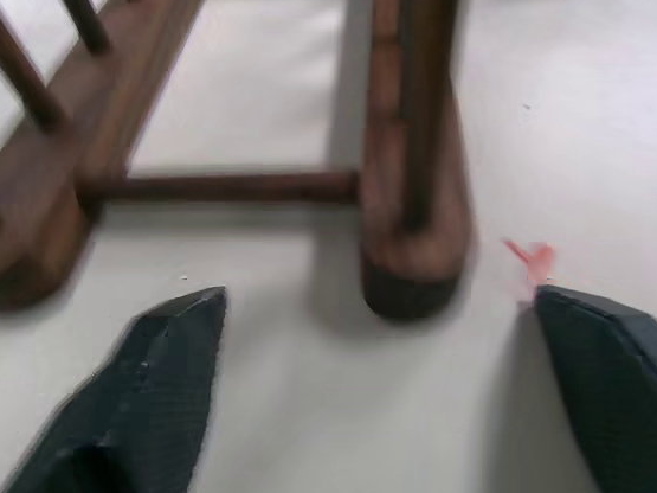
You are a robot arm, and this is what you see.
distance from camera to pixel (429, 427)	9 centimeters
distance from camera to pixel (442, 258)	9 centimeters
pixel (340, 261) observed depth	11 centimeters
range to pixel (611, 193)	12 centimeters
